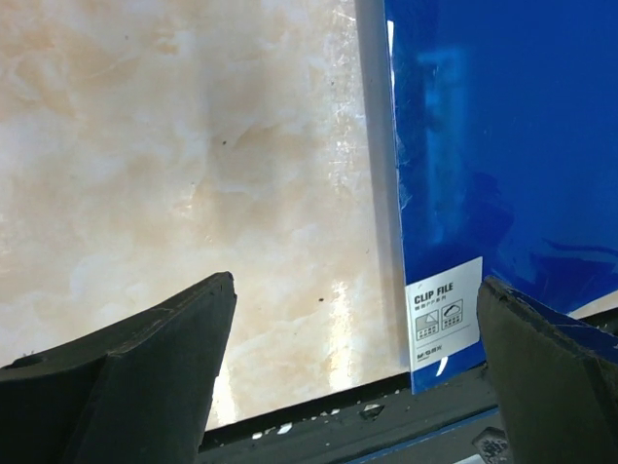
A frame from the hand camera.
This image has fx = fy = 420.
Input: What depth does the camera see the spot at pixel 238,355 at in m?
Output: 0.245
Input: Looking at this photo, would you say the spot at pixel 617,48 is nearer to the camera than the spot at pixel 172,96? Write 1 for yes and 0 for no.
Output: 0
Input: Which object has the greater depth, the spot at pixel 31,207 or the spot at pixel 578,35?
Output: spot at pixel 578,35
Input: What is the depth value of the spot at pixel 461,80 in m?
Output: 0.203
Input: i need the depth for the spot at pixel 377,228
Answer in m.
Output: 0.231
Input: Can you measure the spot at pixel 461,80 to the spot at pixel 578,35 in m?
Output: 0.075
